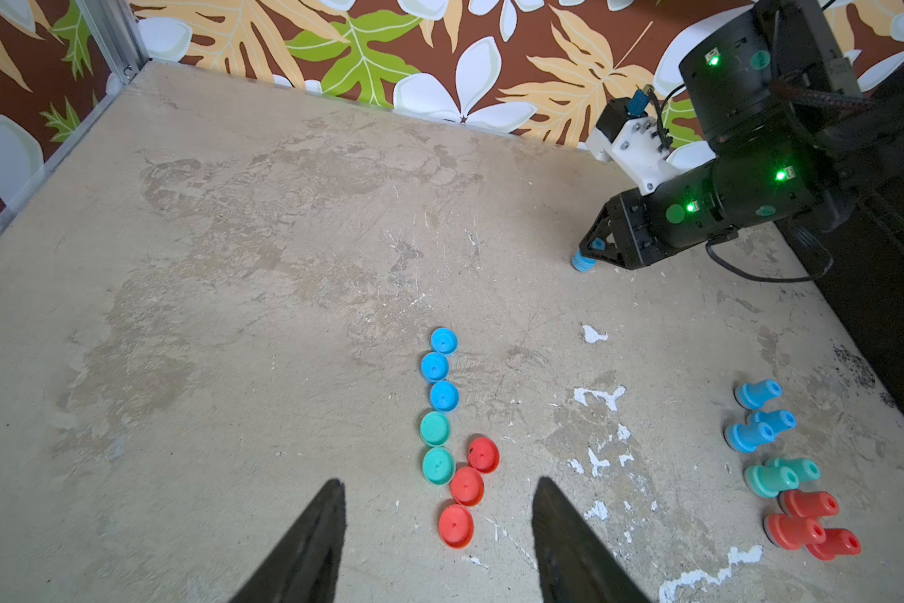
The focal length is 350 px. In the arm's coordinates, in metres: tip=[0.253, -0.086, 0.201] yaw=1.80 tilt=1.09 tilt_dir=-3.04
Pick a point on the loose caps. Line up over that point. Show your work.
Loose caps: at (435, 428)
Where the gripper would land: (381, 535)
Error right in the image ≈ 0.038 m
Error up in the image ≈ 0.071 m
Image right, in the arm's axes = (cos(yaw), sin(yaw)) = (cos(1.80), sin(1.80)) = (-0.227, 0.974)
Image up, in the arm's axes = (-sin(yaw), cos(yaw)) = (-0.974, -0.227)
Move = error right × image right + error up × image up = 0.038 × (-0.227, 0.974) + 0.071 × (-0.974, -0.227) = (-0.078, 0.021) m
Goal = tip + move = (0.253, -0.086) + (-0.078, 0.021) = (0.175, -0.065) m
Length of the move = √((-0.078)² + 0.021²) = 0.081 m
Lined up before moving (within 0.02 m)? 0.081 ≥ 0.02, so no
